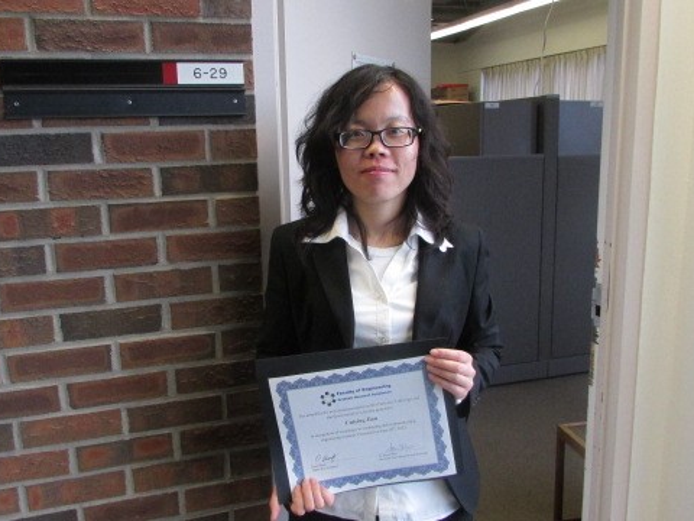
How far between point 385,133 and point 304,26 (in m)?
0.45

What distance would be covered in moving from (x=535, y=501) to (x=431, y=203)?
2.17 m

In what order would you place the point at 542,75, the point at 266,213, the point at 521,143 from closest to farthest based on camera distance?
the point at 266,213, the point at 521,143, the point at 542,75

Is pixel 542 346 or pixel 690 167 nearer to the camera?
pixel 690 167

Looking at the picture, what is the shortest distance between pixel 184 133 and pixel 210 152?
0.19 ft

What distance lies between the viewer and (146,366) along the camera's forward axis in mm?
1168

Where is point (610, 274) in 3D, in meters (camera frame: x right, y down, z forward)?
(0.68, 0.04, 1.60)

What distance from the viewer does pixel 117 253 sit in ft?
3.65

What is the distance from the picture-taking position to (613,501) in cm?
168

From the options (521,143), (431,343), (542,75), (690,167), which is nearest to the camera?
(431,343)

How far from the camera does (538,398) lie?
12.8 ft

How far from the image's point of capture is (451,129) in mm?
4384

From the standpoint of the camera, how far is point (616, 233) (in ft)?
5.16

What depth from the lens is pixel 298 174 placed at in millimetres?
1262

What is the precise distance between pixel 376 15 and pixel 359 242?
821 millimetres

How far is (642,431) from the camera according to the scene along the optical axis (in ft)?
5.39

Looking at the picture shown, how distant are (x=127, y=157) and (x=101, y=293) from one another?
9.9 inches

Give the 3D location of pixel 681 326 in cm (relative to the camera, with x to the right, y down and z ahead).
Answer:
(84, 17, 158)

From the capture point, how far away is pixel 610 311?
1.62 meters

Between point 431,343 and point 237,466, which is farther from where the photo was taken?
point 237,466

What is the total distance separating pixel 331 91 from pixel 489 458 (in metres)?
2.60

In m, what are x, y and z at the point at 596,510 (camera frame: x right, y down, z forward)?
(0.70, 0.70, 1.75)

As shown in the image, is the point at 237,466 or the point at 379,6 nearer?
the point at 237,466
